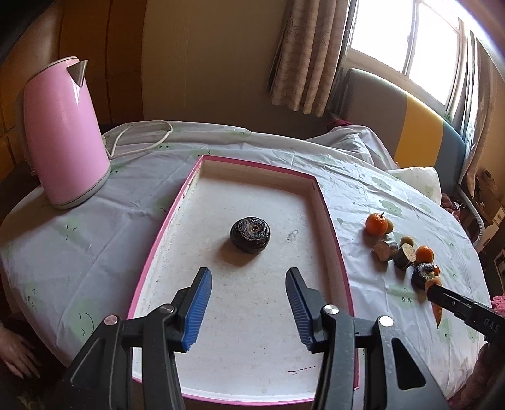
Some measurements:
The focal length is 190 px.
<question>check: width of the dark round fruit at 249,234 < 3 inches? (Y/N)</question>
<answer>Y</answer>
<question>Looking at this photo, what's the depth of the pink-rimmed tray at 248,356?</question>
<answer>Approximately 13.3 centimetres.</answer>
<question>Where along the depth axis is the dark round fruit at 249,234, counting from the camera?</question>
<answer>Somewhere near 19.8 centimetres.</answer>
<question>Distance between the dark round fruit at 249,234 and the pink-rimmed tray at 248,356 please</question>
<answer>Around 11.9 centimetres.</answer>
